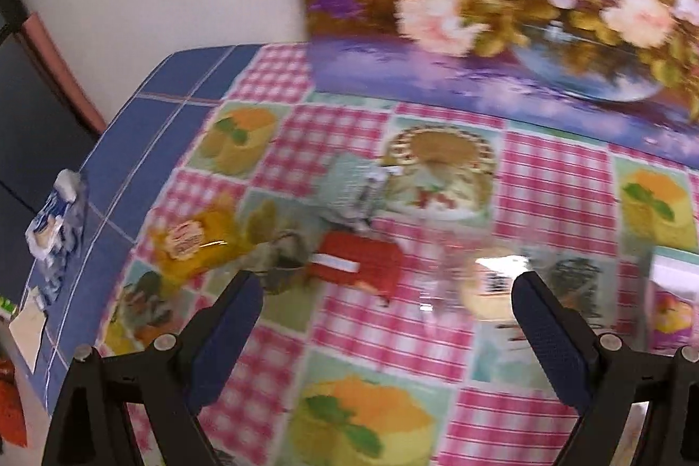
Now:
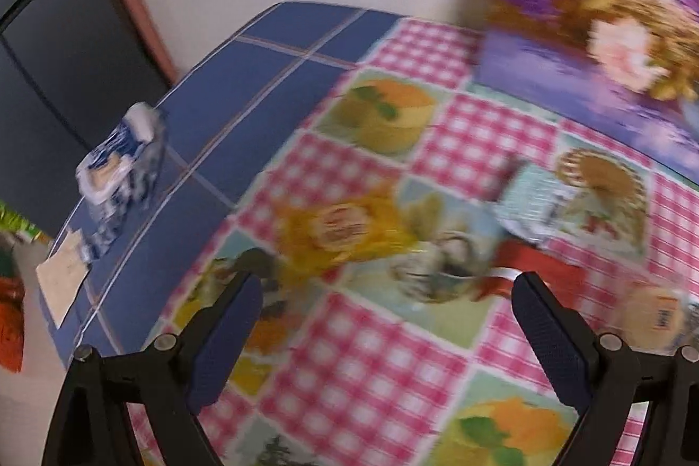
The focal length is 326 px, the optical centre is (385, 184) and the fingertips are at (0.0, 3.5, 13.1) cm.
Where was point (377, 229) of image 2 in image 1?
[209, 237]
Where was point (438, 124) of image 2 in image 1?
[277, 138]
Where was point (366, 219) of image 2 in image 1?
[201, 230]
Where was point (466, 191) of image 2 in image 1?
[297, 192]
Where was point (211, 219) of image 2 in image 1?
[120, 255]
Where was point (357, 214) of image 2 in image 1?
[194, 228]
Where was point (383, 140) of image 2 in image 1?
[234, 162]
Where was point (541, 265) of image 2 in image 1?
[360, 247]
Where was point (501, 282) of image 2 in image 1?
[314, 267]
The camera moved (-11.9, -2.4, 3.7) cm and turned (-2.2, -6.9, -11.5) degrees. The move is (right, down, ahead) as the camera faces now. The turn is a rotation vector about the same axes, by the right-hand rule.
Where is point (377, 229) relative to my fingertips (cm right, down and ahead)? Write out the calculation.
In image 1: (209, 237)
Lens distortion: too large to triangulate
Estimated depth ~ 22.9 cm
Right of the camera = (x - centre x) * depth / focal length = (377 - 385) * 22.9 / 326 = -0.6 cm
Down from the camera = (y - centre y) * depth / focal length = (229 - 184) * 22.9 / 326 = 3.2 cm
From the fingertips = (right, down, depth) - fingertips = (-0.6, 3.2, 22.9) - (0.0, 3.5, 13.1) = (-0.6, -0.3, 9.8) cm
Between the fingers? no
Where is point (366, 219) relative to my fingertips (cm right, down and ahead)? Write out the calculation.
In image 1: (201, 230)
Lens distortion: too large to triangulate
Estimated depth ~ 22.8 cm
Right of the camera = (x - centre x) * depth / focal length = (366 - 385) * 22.8 / 326 = -1.3 cm
Down from the camera = (y - centre y) * depth / focal length = (219 - 184) * 22.8 / 326 = 2.4 cm
From the fingertips = (right, down, depth) - fingertips = (-1.3, 2.4, 22.8) - (0.0, 3.5, 13.1) = (-1.3, -1.1, 9.7) cm
Between the fingers? no
